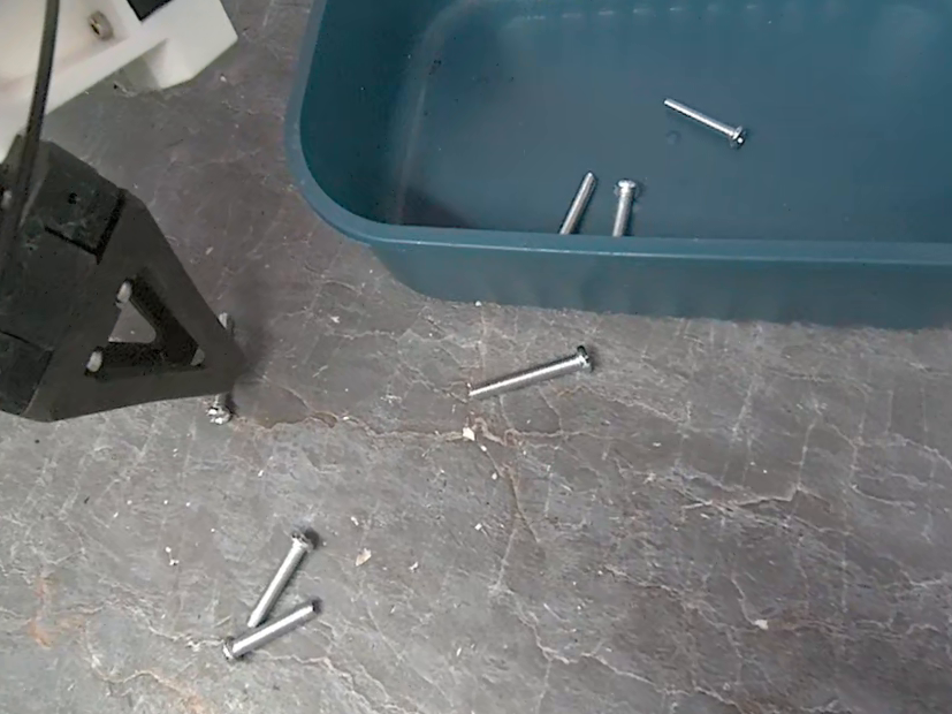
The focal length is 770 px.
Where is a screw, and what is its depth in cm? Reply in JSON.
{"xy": [292, 620], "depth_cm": 26.5}
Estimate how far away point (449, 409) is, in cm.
28.3
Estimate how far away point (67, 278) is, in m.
0.219
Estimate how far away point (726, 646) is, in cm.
23.6
